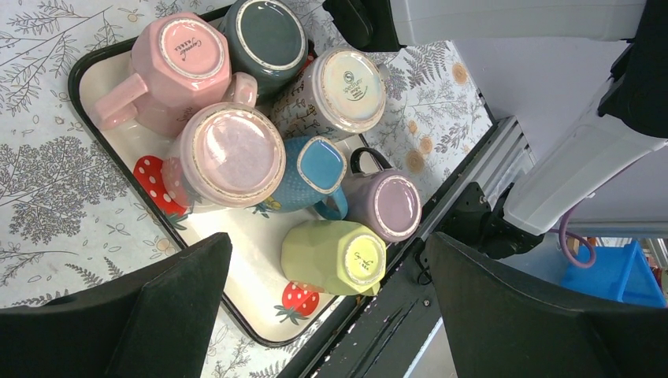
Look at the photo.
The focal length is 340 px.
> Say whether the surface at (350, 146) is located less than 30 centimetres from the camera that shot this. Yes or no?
no
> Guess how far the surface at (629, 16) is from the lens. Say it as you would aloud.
twenty-two centimetres
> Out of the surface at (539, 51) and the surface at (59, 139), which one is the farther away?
the surface at (539, 51)
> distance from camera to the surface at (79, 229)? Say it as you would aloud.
thirty centimetres
